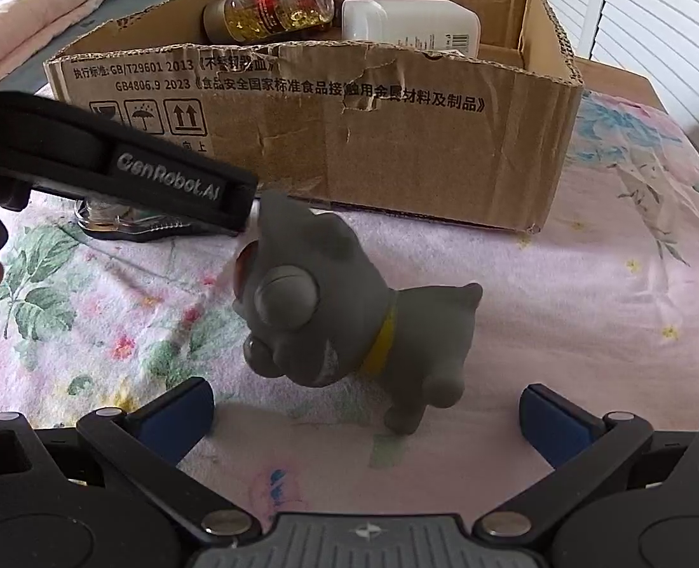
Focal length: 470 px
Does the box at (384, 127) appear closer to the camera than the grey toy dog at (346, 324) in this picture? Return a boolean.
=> false
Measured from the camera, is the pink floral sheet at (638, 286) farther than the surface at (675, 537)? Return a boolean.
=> true
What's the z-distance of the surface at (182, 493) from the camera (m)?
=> 0.063 metres
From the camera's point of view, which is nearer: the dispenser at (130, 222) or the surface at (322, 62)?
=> the surface at (322, 62)
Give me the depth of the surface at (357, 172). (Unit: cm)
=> 19.6 centimetres
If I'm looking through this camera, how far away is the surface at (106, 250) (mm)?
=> 202 millimetres
